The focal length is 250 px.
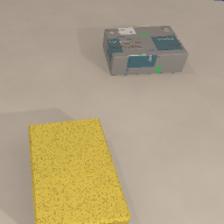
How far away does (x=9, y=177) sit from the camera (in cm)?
21.2

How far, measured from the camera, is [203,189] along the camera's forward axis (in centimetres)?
23.5

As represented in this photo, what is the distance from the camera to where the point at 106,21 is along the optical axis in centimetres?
46.1

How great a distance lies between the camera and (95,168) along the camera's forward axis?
0.20 m

